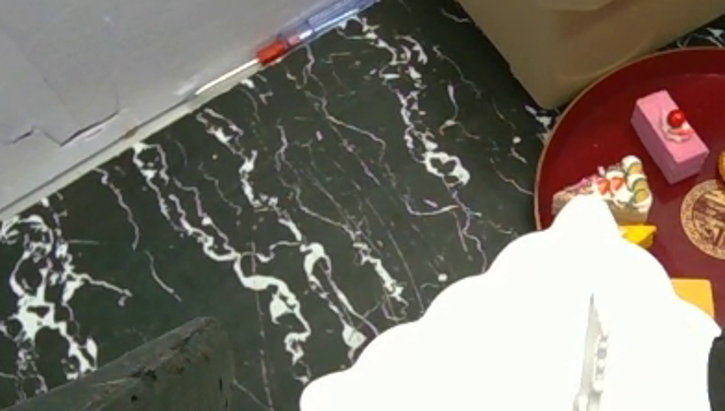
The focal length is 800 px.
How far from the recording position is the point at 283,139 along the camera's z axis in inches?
26.94

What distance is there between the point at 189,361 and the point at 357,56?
605 mm

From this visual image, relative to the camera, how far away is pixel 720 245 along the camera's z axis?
1.902 ft

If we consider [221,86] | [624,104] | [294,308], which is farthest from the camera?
[221,86]

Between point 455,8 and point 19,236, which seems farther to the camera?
point 455,8

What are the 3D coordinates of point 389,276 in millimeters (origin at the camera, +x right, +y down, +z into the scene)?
(22, 54, 611)

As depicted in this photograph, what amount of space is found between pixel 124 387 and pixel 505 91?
60.1 cm

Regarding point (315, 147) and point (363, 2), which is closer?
point (315, 147)

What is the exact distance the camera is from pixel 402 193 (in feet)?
2.116

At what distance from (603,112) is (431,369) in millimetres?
411

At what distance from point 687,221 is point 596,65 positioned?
142 mm

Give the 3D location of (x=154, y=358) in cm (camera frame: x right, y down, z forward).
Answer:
(-3.1, 2.3, 12.4)

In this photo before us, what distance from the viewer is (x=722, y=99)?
0.641m

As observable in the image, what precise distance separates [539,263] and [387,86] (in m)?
0.406

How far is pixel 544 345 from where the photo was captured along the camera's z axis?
301 mm

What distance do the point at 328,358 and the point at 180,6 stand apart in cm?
30.7

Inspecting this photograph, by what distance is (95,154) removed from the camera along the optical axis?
70.1 centimetres

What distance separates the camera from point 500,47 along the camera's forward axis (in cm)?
67.0

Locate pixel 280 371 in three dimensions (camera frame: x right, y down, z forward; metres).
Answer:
(-0.057, 0.119, 0.586)

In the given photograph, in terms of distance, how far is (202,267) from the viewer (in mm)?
636

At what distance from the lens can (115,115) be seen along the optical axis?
27.99 inches

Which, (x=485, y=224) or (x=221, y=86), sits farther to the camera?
(x=221, y=86)

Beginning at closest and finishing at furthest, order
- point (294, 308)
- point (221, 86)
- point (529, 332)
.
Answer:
1. point (529, 332)
2. point (294, 308)
3. point (221, 86)
